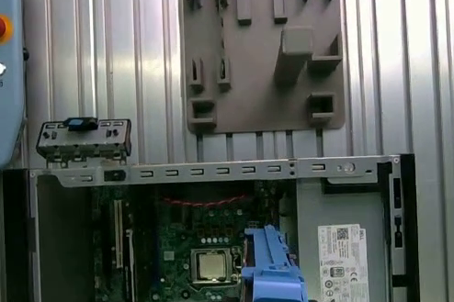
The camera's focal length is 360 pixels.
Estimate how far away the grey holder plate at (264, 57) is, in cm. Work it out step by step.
Real size ≈ 20.1 cm
Edge pixels: (184, 49), (341, 42)
Apparent size = √((341 - 184)² + (49 - 42)²) = 157 px
Distance = focal length · real size / apparent size = 360 · 20.1 / 157 = 46.1 cm
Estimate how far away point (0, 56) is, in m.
0.447
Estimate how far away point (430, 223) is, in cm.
48.1
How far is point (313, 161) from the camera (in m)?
0.310
